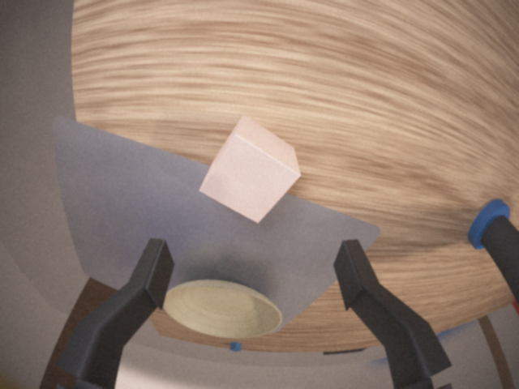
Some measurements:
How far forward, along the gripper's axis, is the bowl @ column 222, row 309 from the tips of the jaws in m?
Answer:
0.099 m
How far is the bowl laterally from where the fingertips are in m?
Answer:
Left by 0.057 m
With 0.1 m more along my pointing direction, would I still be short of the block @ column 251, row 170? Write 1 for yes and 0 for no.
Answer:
0
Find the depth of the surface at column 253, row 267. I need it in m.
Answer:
0.277 m
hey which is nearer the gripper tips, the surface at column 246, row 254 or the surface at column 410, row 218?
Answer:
The surface at column 246, row 254
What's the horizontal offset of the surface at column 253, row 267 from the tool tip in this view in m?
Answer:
Left by 0.003 m
